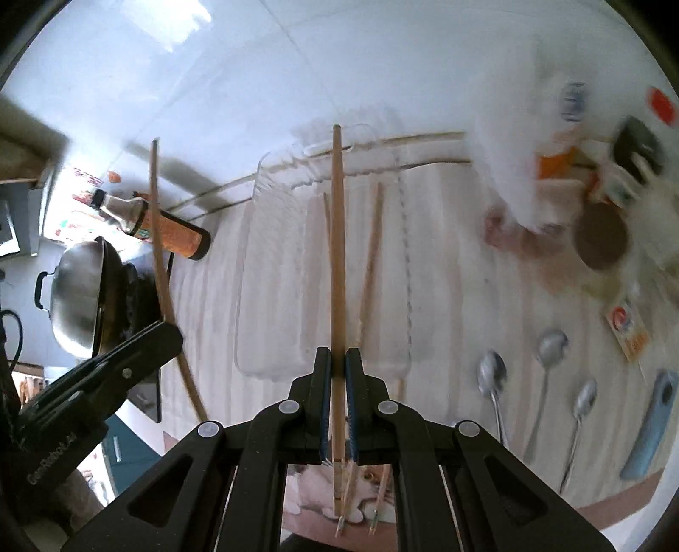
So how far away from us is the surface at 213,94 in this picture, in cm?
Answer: approx. 20.1 centimeters
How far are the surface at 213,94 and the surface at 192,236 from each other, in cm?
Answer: approx. 25.7 centimeters
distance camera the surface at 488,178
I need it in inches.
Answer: approx. 8.2 inches
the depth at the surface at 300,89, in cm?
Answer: approx. 21.1 centimeters
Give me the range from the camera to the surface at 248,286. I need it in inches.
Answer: approx. 14.8 inches
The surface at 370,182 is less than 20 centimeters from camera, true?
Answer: no
